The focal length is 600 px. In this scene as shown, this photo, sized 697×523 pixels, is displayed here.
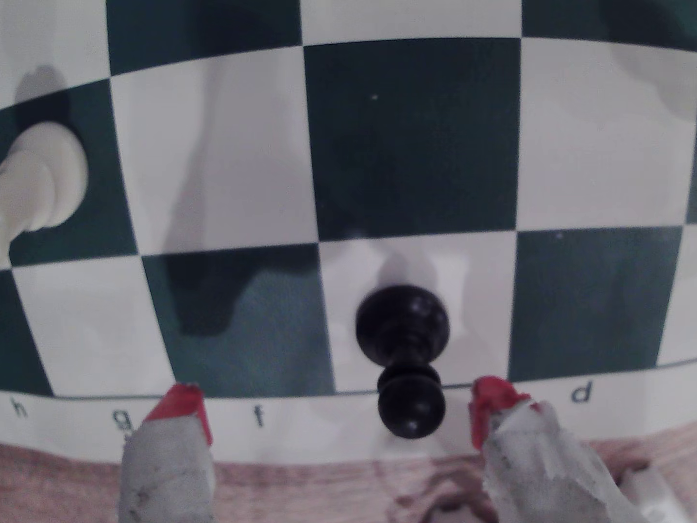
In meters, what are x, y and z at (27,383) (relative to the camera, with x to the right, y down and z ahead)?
(-0.087, 0.031, 0.131)

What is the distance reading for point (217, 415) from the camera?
132mm

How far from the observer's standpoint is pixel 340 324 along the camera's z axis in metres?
0.12

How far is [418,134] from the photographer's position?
0.10 m

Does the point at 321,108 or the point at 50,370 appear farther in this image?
the point at 50,370

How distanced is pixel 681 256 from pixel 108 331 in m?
0.13

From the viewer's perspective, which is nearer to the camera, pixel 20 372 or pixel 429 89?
pixel 429 89

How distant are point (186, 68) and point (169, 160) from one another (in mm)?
18

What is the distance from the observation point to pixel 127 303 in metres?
0.12

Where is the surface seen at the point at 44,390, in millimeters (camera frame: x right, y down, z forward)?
(-81, 32, 132)

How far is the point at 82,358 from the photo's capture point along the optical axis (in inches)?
4.96

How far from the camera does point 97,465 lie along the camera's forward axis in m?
0.14

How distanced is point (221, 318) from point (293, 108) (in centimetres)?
4.6

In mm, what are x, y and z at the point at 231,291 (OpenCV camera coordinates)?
(-23, 6, 116)

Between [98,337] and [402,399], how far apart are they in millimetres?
70

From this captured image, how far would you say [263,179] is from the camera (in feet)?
0.35

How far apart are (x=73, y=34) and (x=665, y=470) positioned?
0.18 m

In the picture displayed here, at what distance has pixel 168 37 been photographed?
0.09 metres

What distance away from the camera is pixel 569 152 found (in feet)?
0.33

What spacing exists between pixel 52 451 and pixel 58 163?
0.09 meters
